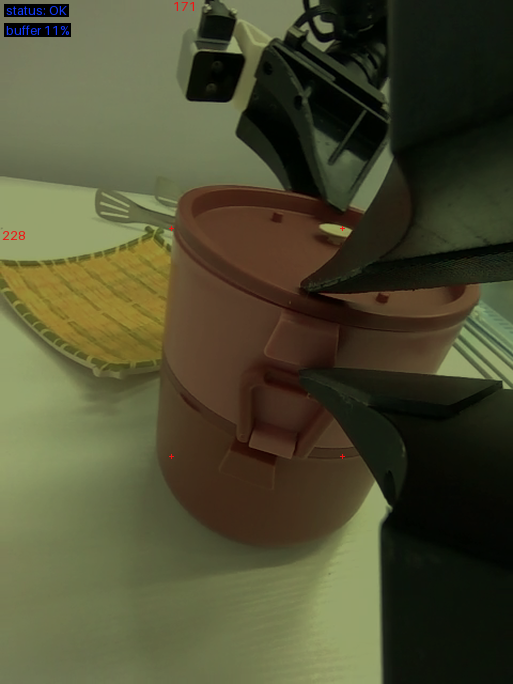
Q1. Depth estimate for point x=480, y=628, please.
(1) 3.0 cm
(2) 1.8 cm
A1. (1) 3.0 cm

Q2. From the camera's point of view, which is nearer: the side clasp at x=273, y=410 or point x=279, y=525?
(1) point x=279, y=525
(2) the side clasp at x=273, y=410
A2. (2) the side clasp at x=273, y=410

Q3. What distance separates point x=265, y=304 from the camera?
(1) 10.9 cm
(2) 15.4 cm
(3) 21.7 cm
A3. (2) 15.4 cm

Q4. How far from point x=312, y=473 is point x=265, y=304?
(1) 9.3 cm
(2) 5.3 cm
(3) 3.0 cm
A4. (1) 9.3 cm

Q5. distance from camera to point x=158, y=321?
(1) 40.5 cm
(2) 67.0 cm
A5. (1) 40.5 cm

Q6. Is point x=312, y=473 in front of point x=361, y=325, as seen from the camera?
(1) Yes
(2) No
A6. (2) No

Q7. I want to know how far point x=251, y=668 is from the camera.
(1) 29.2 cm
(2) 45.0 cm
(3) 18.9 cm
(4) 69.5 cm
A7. (3) 18.9 cm

